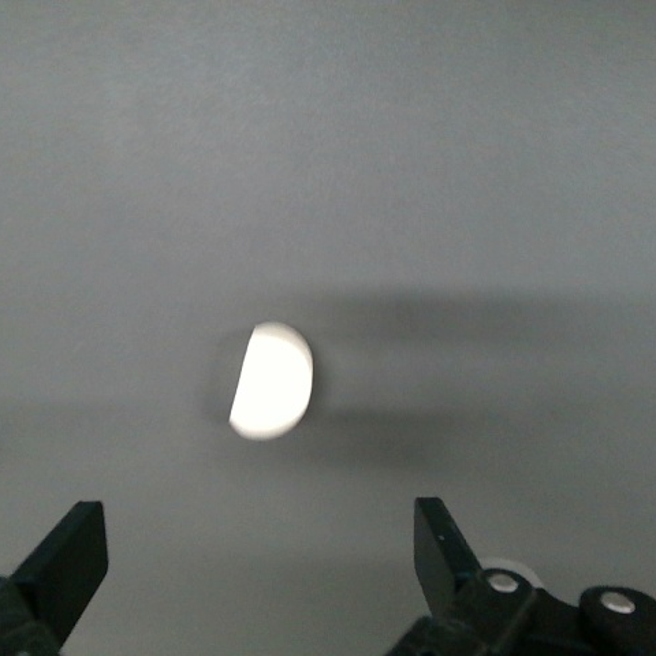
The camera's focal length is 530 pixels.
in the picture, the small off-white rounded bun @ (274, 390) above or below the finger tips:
Above.
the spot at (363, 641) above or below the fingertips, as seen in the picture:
Below.
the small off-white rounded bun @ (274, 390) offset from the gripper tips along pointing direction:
14 cm.
